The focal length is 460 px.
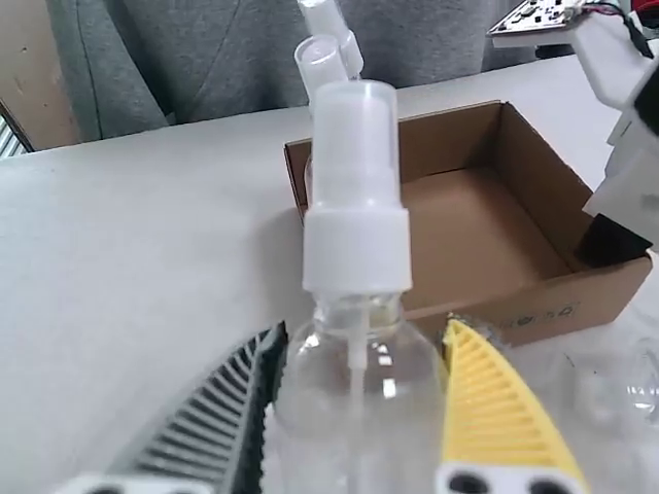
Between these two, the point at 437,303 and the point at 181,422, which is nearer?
the point at 181,422

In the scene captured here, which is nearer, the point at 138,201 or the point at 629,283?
the point at 629,283

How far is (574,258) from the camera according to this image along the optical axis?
0.282 meters

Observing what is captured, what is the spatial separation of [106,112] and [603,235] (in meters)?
0.463

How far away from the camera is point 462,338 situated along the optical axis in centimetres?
12.0

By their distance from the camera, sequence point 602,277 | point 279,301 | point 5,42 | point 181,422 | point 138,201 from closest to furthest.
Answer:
point 181,422 → point 602,277 → point 279,301 → point 138,201 → point 5,42

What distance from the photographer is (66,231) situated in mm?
370

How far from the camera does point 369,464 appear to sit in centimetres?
10.0

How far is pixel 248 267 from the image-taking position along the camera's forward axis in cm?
31.5

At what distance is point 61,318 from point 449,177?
292 millimetres

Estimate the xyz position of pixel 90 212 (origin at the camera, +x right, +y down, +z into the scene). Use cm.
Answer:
(-19.8, -3.0, 38.4)

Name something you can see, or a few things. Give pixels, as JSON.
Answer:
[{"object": "clear bottle", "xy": [355, 391]}]

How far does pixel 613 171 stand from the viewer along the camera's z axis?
0.664ft

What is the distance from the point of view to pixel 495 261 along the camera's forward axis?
297 millimetres

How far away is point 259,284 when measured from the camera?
303 mm

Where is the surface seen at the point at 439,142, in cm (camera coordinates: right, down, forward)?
(8.0, -7.9, 34.6)

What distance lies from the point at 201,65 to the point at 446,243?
31.0 centimetres

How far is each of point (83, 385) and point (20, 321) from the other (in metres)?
0.082
